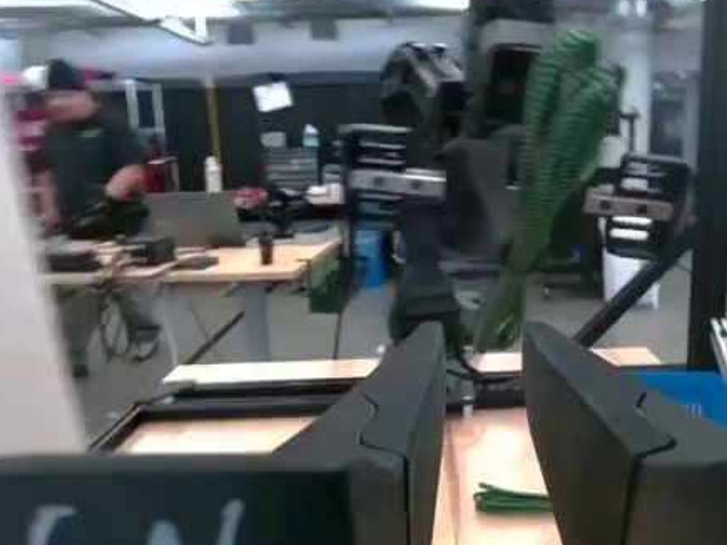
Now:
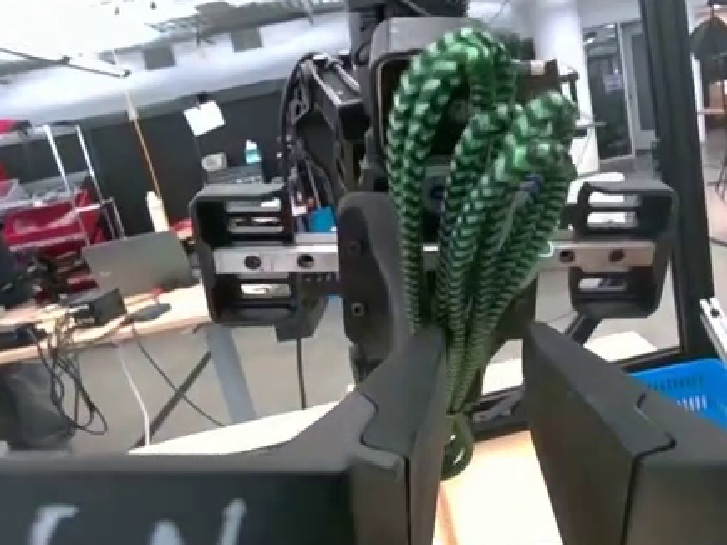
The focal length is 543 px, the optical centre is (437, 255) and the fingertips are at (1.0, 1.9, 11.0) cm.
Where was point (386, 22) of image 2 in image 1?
[495, 21]
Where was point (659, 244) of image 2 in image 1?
[675, 208]
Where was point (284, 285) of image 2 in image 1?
[387, 209]
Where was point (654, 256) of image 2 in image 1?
[671, 215]
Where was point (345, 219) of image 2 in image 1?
[452, 156]
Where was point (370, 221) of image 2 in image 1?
[472, 159]
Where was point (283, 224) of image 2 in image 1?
[401, 160]
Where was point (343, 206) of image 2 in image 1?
[450, 146]
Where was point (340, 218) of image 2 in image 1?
[448, 155]
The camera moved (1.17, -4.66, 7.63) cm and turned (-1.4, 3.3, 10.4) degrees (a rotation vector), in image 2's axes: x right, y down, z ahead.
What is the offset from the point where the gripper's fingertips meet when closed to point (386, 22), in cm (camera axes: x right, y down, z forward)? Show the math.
Same point in image 1: (495, 21)
Lens distortion: small
With the camera's turn undone = (495, 21) rotated by (1.4, -3.3, -10.4) degrees = (419, 2)
Disparity in x = 419 - 386 = 33 px
Pixels from centre = 419 - 437 = -18 px
Depth = (focal length * move right - pixels from centre * move ahead) / disparity = (543 * 1.17 - (-18) * 7.63) / 33 = (635.31 - (-137.34)) / 33 = 772.65 / 33 = 23.4 cm
Right of the camera = (x - centre x) * depth / focal length = (386 - 437) * 23.4 / 543 = -2.2 cm
Down from the camera = (y - centre y) * depth / focal length = (22 - 255) * 23.4 / 543 = -10.0 cm
Offset = (right, down, depth) - fingertips = (-2.2, -10.0, 23.4) - (1.0, 1.9, 11.0) = (-3.2, -11.9, 12.4) cm
If I closed now, would that point be between the fingertips? no
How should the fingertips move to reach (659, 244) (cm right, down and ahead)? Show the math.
Same point in image 1: (675, 208)
Lens distortion: small
With the camera's turn undone = (675, 208) rotated by (1.4, -3.3, -10.4) degrees = (626, 157)
Disparity in y = 157 - 244 = -87 px
Pixels from centre = 157 - 255 = -98 px
Depth = (focal length * move down - pixels from centre * move ahead) / disparity = (543 * (-4.66) - (-98) * 7.63) / (-87) = (-2530.38 - (-747.74)) / (-87) = -1782.64 / (-87) = 20.5 cm
Right of the camera = (x - centre x) * depth / focal length = (659 - 437) * 20.5 / 543 = 8.4 cm
Down from the camera = (y - centre y) * depth / focal length = (244 - 255) * 20.5 / 543 = -0.4 cm
Offset = (right, down, depth) - fingertips = (8.4, -0.4, 20.5) - (1.0, 1.9, 11.0) = (7.4, -2.3, 9.5) cm
If I closed now, would that point be between the fingertips? no
